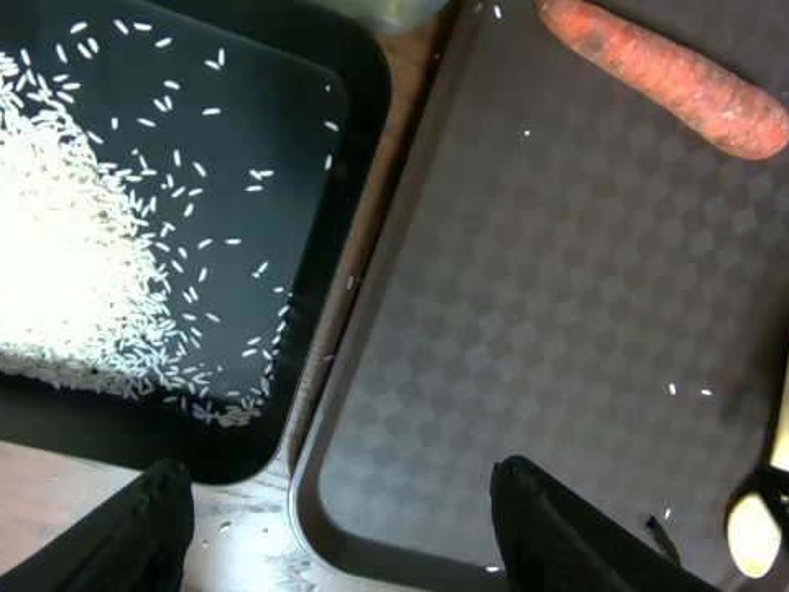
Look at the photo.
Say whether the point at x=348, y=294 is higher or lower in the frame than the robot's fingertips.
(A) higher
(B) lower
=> A
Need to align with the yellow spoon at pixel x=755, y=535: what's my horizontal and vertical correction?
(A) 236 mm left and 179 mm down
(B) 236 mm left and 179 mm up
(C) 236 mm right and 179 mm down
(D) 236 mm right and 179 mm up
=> C
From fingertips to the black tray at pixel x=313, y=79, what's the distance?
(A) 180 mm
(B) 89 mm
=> A
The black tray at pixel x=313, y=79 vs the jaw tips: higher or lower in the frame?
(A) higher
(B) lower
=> A
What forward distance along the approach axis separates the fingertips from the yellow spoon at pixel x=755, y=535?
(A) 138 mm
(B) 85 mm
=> A
